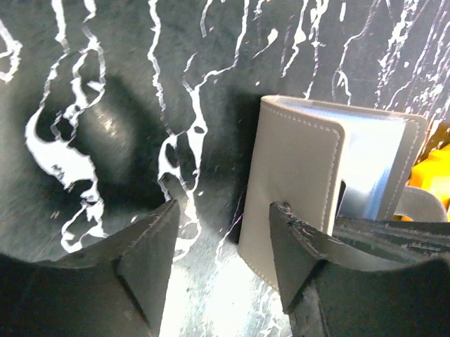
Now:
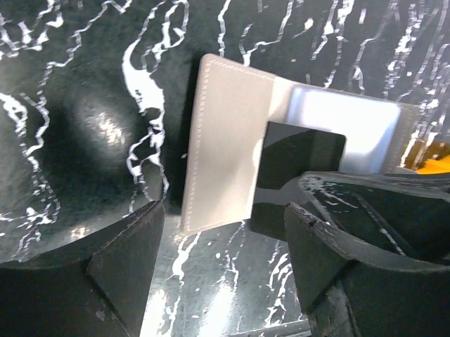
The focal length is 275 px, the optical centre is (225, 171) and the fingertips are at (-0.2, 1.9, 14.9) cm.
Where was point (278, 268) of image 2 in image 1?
[268, 294]
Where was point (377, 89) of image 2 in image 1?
[368, 90]
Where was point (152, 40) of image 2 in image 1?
[61, 104]
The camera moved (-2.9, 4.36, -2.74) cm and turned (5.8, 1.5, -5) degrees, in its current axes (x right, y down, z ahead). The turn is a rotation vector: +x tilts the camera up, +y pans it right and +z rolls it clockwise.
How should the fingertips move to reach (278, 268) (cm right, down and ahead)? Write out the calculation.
In image 1: (268, 294)
Lens distortion: small
Corrected for the turn = (268, 294) rotated by (-5.8, -1.5, 5) degrees = (250, 332)
Parallax in y = 332 - 268 = 64 px
Pixels from centre = 332 - 171 = 161 px
Depth = (focal length × move down - pixels from centre × move ahead) / parallax = (275 × 4.36 - 161 × (-2.74)) / 64 = (1199 - (-441.14)) / 64 = 1640.14 / 64 = 25.6 cm
Right of the camera = (x - centre x) × depth / focal length = (278 - 225) × 25.6 / 275 = 4.9 cm
Down from the camera = (y - centre y) × depth / focal length = (268 - 171) × 25.6 / 275 = 9.0 cm
From the fingertips = (right, down, depth) - fingertips = (4.9, 9.0, 25.6) - (-0.2, 1.9, 14.9) = (5.1, 7.1, 10.7) cm
Between the fingers? no
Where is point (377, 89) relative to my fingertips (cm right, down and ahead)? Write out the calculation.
In image 1: (368, 90)
Lens distortion: small
Corrected for the turn = (368, 90) rotated by (-5.8, -1.5, 5) degrees = (361, 132)
Parallax in y = 132 - 89 = 43 px
Pixels from centre = 132 - 171 = -39 px
Depth = (focal length × move down - pixels from centre × move ahead) / parallax = (275 × 4.36 - (-39) × (-2.74)) / 43 = (1199 - 106.86) / 43 = 1092.14 / 43 = 25.4 cm
Right of the camera = (x - centre x) × depth / focal length = (377 - 225) × 25.4 / 275 = 14.0 cm
Down from the camera = (y - centre y) × depth / focal length = (89 - 171) × 25.4 / 275 = -7.6 cm
From the fingertips = (right, down, depth) - fingertips = (14.0, -7.6, 25.4) - (-0.2, 1.9, 14.9) = (14.2, -9.5, 10.5) cm
Between the fingers? no
